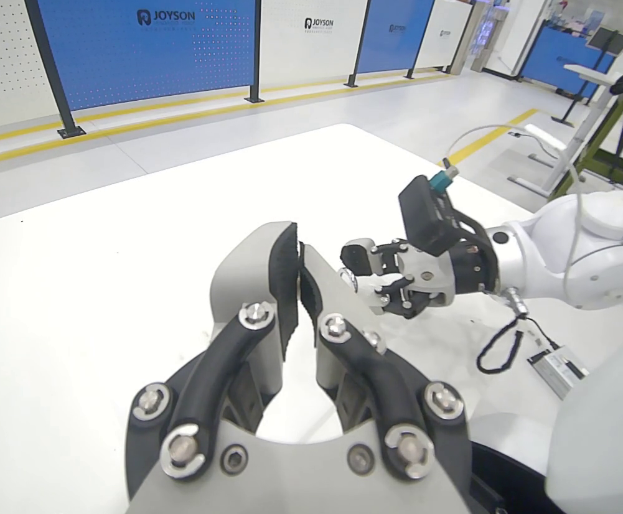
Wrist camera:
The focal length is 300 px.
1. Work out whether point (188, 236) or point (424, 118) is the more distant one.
Point (424, 118)
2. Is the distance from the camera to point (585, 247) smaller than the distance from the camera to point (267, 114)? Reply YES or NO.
YES
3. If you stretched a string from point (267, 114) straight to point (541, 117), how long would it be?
Roughly 3.52 m
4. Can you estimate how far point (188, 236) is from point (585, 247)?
Roughly 0.45 m
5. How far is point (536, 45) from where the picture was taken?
Roughly 4.38 m
